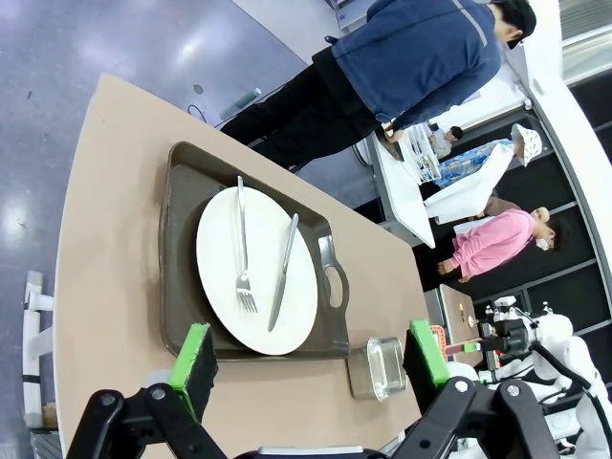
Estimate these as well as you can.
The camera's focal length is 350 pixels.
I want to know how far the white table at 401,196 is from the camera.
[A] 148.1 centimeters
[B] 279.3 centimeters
A
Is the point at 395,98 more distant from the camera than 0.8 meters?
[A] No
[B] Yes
B
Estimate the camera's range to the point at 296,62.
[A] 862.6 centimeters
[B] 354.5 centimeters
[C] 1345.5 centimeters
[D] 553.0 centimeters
B
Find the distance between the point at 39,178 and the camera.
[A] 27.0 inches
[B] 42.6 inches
B
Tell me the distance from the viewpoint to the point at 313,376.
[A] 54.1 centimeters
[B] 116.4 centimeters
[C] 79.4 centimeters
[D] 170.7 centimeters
A
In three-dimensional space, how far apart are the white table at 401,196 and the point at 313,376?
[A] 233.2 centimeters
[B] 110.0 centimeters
B
